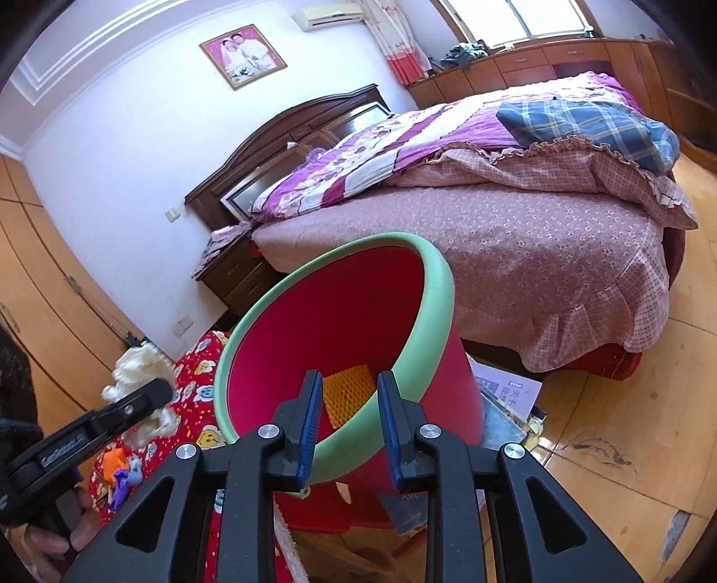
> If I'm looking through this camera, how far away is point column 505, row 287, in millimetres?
412
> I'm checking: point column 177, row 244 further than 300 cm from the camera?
No.
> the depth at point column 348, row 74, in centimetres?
201.9
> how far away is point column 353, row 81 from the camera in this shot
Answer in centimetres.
207.3
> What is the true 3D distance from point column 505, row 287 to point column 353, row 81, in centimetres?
276.5
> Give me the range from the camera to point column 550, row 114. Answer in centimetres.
29.2
